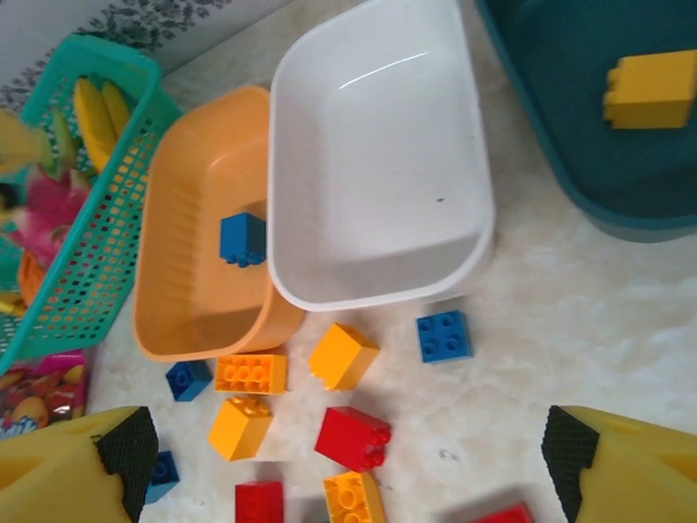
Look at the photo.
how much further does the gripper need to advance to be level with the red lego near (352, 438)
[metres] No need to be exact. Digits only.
0.14
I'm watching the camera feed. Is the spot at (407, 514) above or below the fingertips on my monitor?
below
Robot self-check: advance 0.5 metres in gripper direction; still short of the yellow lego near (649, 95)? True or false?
false
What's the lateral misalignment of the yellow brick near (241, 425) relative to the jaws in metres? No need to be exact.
left 0.09
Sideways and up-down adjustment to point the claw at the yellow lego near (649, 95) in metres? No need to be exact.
right 0.18, up 0.05
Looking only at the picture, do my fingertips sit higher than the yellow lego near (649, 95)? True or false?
false
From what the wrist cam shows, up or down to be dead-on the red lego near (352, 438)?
down
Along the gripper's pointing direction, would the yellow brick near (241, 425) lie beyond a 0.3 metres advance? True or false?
false
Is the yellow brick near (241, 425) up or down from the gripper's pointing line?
down
